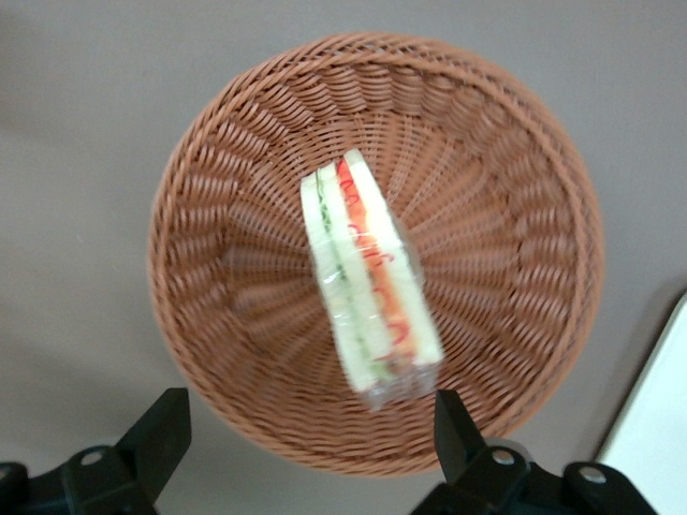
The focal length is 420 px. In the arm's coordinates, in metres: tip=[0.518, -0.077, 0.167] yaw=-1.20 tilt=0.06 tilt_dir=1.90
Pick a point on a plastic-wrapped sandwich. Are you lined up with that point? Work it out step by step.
Plastic-wrapped sandwich: at (367, 282)
Going straight down, the gripper lands at: (342, 294)
Error right in the picture ≈ 0.020 m
Error up in the picture ≈ 0.032 m
Picture right, in the arm's axes = (cos(yaw), sin(yaw)) = (cos(-1.20), sin(-1.20)) = (0.362, -0.932)
Picture up, in the arm's axes = (-sin(yaw), cos(yaw)) = (0.932, 0.362)
Move = error right · picture right + error up · picture up = 0.020 · (0.362, -0.932) + 0.032 · (0.932, 0.362) = (0.037, -0.007) m
New position = tip + move = (0.518, -0.077) + (0.037, -0.007) = (0.555, -0.084) m
Distance to move = √(0.037² + (-0.007)²) = 0.038 m
Lined up (within 0.02 m)? 0.038 ≥ 0.02, so no
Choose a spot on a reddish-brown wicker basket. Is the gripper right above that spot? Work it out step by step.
Reddish-brown wicker basket: at (515, 215)
Going straight down, the gripper lands at: (342, 294)
Error right in the picture ≈ 0.124 m
Error up in the picture ≈ 0.062 m
Picture right, in the arm's axes = (cos(yaw), sin(yaw)) = (cos(-1.20), sin(-1.20)) = (0.362, -0.932)
Picture up, in the arm's axes = (-sin(yaw), cos(yaw)) = (0.932, 0.362)
Move = error right · picture right + error up · picture up = 0.124 · (0.362, -0.932) + 0.062 · (0.932, 0.362) = (0.103, -0.093) m
New position = tip + move = (0.518, -0.077) + (0.103, -0.093) = (0.621, -0.170) m
Distance to move = √(0.103² + (-0.093)²) = 0.139 m
Lined up (within 0.02 m)? 0.139 ≥ 0.02, so no
